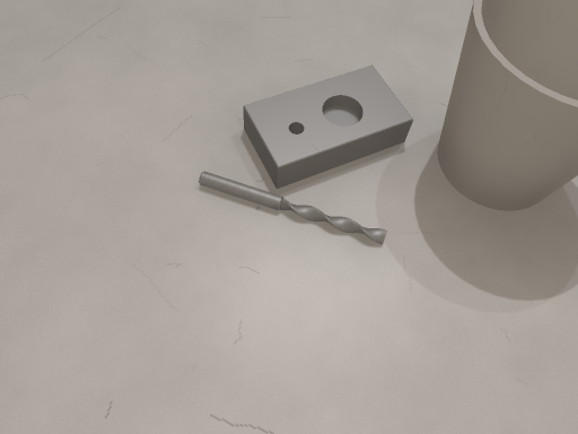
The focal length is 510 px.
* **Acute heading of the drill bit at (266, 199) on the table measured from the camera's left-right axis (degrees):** 19
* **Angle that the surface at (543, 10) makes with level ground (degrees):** 81
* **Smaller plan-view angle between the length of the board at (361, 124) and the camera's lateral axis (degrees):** 26
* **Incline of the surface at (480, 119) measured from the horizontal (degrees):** 81
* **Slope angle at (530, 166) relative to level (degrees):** 81
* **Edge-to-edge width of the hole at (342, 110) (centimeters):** 1.9
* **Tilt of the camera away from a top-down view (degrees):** 30
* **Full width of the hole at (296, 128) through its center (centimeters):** 0.7
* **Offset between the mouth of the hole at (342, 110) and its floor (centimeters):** 0.8
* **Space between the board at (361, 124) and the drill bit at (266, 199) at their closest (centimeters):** 0.5
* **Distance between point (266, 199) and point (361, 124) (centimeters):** 5.7
